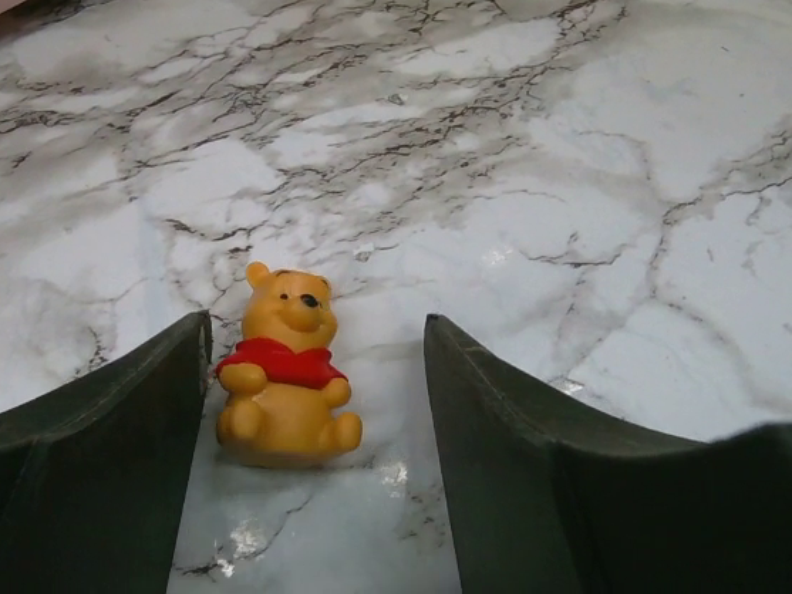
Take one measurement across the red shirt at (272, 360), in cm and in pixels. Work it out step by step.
True size ≈ 2.4 cm
Edges: (231, 355), (335, 369)
Size in the image = √((335 - 231)² + (369 - 355)²) = 105 px
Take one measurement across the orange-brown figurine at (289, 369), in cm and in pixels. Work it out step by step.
True size ≈ 4.7 cm
Edges: (289, 270), (289, 466)
Size in the image = 466 - 270 = 196 px
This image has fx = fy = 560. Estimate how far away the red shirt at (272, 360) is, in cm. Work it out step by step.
Distance from the camera = focal length · true size / size in the image = 560 · 2.4 / 105 = 12.8 cm
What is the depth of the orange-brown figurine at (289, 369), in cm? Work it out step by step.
Distance from the camera = focal length · true size / size in the image = 560 · 4.7 / 196 = 13.4 cm
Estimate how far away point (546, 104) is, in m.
0.207
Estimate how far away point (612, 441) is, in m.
0.068
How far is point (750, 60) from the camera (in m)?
0.223
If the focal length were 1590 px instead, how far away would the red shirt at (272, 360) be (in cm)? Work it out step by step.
Distance from the camera = focal length · true size / size in the image = 1590 · 2.4 / 105 = 36.3 cm
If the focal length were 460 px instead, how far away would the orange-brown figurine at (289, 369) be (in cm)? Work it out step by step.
Distance from the camera = focal length · true size / size in the image = 460 · 4.7 / 196 = 11.0 cm
